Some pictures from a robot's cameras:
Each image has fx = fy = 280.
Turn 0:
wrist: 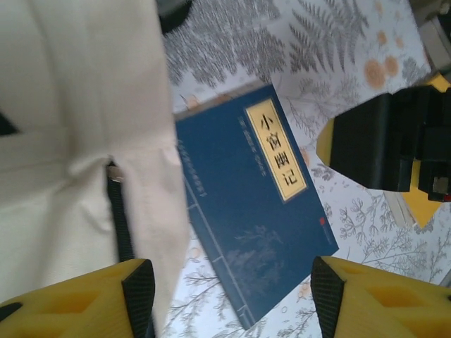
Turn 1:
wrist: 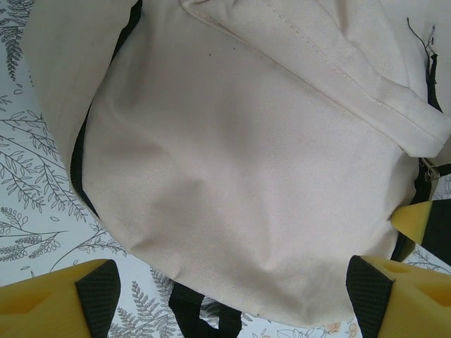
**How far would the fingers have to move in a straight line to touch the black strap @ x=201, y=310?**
approx. 153 mm

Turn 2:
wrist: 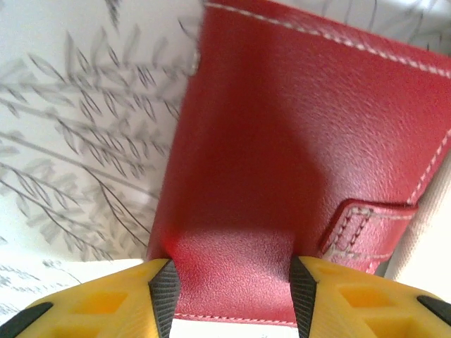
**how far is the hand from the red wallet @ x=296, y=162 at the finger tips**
approx. 43 mm

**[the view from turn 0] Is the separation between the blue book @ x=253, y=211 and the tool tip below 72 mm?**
no

